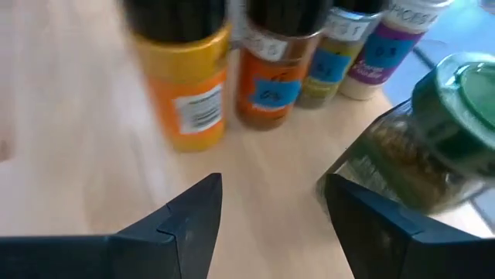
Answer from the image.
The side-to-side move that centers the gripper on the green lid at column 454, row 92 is 5.1 cm right.
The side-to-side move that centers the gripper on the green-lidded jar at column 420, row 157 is 5.1 cm right.
